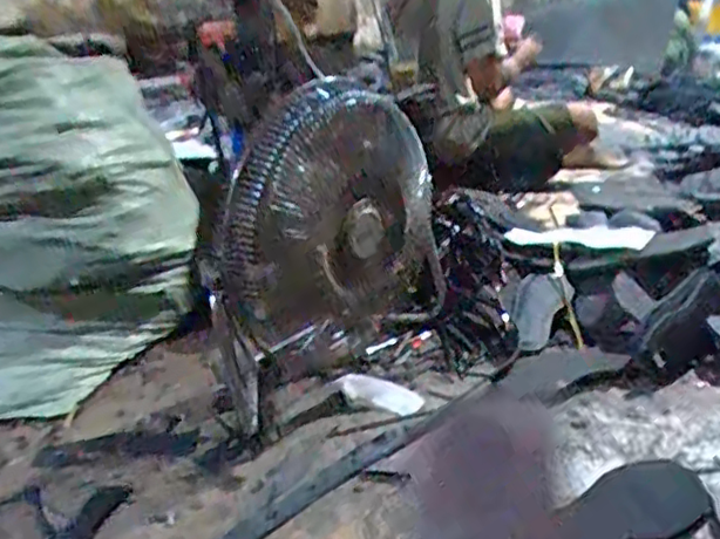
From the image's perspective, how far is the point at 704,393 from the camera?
3.550 ft

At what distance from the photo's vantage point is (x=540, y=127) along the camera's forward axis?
6.053 ft

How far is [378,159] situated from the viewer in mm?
1064

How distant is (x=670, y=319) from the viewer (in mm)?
1191

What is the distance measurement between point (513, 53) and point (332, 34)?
0.561m

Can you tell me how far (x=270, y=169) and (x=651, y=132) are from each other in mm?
1625

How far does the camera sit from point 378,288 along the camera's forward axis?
117.3cm

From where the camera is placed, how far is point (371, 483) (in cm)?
92.3

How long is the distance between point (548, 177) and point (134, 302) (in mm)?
1151

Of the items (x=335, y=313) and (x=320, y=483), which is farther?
(x=335, y=313)

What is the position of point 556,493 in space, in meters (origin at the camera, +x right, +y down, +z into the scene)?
(0.242, 0.277, 0.887)

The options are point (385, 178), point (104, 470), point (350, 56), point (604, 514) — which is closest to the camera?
point (604, 514)

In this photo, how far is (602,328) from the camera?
47.30 inches

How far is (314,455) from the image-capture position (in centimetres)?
97.2

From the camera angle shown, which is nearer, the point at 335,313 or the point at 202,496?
the point at 202,496

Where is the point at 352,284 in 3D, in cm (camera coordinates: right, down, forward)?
(-1.2, 2.3, 115.1)

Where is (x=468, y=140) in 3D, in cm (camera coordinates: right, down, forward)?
(28.4, -33.9, 188.2)

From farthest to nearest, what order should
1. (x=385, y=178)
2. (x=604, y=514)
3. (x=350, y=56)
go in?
(x=350, y=56) > (x=385, y=178) > (x=604, y=514)

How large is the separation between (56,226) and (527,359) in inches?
30.28

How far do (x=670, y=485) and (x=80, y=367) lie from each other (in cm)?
88.6

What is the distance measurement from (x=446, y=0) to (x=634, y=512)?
115.4cm

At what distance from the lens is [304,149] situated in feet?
3.123

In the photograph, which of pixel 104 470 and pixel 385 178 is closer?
pixel 104 470
